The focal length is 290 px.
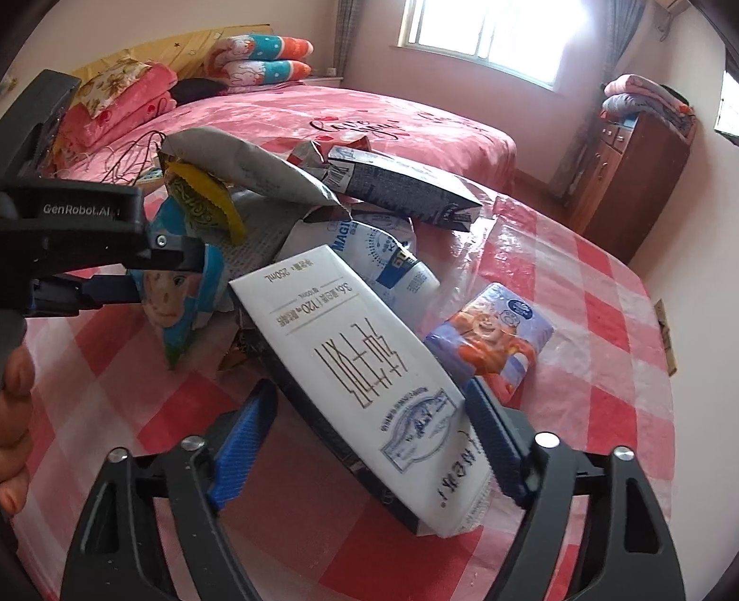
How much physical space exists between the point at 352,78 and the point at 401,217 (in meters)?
2.96

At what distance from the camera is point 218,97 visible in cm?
129.9

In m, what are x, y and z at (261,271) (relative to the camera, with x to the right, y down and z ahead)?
(-0.044, -0.012, 0.113)

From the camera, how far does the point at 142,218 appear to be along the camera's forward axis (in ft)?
0.28

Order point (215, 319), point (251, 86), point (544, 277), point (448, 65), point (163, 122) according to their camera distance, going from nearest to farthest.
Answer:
1. point (215, 319)
2. point (544, 277)
3. point (163, 122)
4. point (251, 86)
5. point (448, 65)

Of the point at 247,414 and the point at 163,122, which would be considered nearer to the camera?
the point at 247,414

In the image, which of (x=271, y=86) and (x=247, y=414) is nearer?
(x=247, y=414)

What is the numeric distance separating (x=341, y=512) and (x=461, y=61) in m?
2.74

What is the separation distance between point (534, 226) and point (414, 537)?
0.32 m

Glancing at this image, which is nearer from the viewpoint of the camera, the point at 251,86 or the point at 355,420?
the point at 355,420

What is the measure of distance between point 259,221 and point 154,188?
21.15 inches

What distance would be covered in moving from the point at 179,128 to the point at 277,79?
3.492 feet

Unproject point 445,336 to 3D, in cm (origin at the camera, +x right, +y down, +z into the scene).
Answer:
(3.8, 1.8, 14.4)

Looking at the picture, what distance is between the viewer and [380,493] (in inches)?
3.75

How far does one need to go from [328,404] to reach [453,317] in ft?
0.29

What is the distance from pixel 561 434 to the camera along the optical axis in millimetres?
133

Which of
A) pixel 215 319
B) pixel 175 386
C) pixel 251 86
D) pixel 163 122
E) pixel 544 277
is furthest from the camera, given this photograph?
pixel 251 86

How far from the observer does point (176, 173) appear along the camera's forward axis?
0.434ft

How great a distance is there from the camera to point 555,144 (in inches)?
67.66

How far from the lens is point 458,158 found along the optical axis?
745 mm

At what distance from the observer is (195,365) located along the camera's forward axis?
14.1 cm

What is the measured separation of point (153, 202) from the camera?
26.0 cm

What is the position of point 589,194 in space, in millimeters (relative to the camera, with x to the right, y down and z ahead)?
(1232, -608, 1225)
